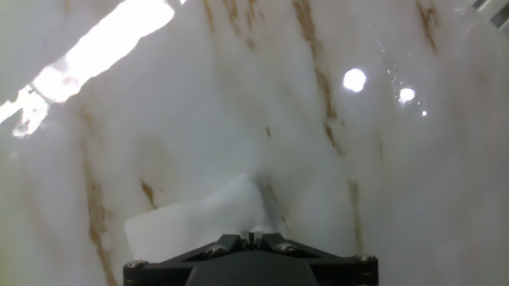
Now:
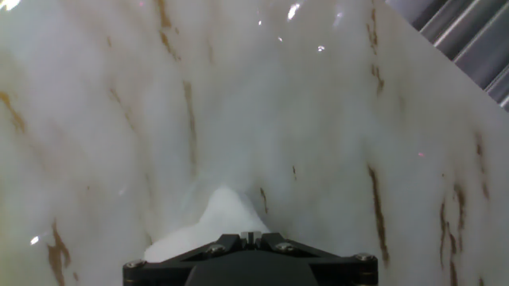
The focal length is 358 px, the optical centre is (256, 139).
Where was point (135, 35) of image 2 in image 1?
[296, 127]
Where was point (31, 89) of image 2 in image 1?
[178, 182]
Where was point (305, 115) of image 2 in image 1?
[492, 227]
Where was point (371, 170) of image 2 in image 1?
out of view
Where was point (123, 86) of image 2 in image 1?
[281, 183]
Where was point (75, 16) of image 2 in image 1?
[233, 104]
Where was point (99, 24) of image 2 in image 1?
[258, 113]
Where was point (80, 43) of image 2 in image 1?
[236, 133]
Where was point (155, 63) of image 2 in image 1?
[317, 158]
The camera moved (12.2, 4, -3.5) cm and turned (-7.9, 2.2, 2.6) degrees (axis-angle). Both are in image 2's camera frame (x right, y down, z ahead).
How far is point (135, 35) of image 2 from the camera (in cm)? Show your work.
Same point in image 1: (296, 127)
Lens distortion: small
Without the rotation = (296, 127) rotated by (7.9, -2.2, -2.6) degrees = (281, 76)
Shift in x = 281 − 135 = 146 px
Pixels from centre = 281 − 256 = 25 px
Depth = (focal length × move right − pixels from centre × move ahead) / shift = (358 × 12.2 − 25 × (-3.5)) / 146 = (4367.6 − (-87.5)) / 146 = 4455.1 / 146 = 30.5 cm
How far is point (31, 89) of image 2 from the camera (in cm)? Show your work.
Same point in image 1: (178, 182)
Lens distortion: small
Without the rotation = (178, 182) rotated by (7.9, -2.2, -2.6) degrees = (165, 136)
Shift in x = 165 − 31 = 134 px
Pixels from centre = 165 − 256 = -91 px
Depth = (focal length × move right − pixels from centre × move ahead) / shift = (358 × 12.2 − (-91) × (-3.5)) / 134 = (4367.6 − 318.5) / 134 = 4049.1 / 134 = 30.2 cm
